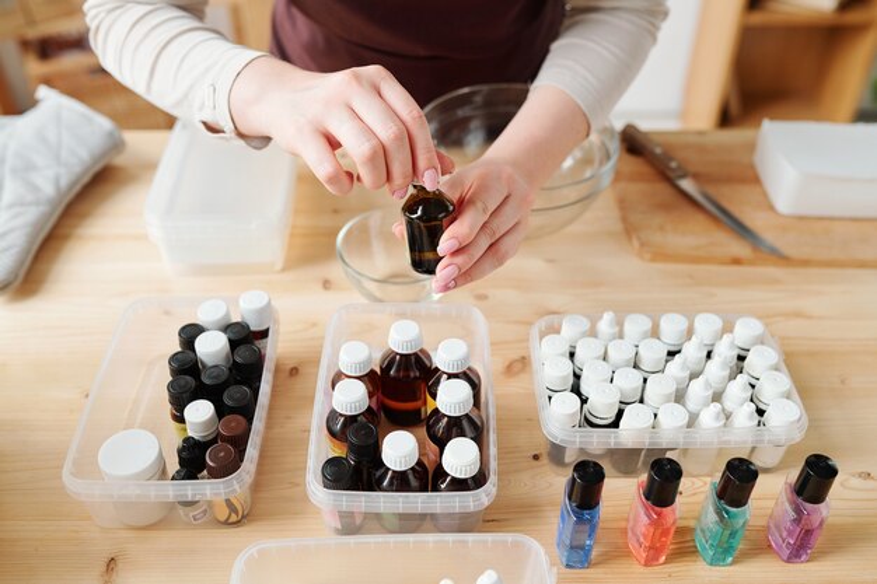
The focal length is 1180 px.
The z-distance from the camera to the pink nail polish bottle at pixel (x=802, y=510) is seventy-four centimetres.
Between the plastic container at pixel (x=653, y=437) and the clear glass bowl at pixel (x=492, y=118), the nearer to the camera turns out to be the plastic container.
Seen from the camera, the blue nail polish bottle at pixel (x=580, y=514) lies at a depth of seventy-three centimetres.
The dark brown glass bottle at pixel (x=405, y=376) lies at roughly eighty-two centimetres from the camera.
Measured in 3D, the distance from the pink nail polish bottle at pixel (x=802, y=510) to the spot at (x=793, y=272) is twenty-nine centimetres.
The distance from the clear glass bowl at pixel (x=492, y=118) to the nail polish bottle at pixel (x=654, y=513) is forty-seven centimetres.
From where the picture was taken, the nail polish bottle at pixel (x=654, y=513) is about seventy-three centimetres away.
